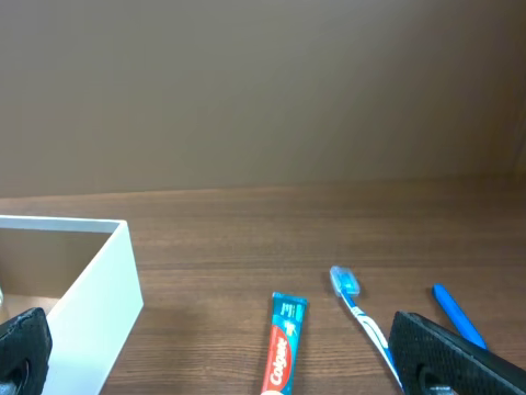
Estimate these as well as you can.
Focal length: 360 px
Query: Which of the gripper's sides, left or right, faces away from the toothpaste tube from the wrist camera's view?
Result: Left.
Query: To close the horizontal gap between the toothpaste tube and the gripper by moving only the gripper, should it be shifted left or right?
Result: Right.
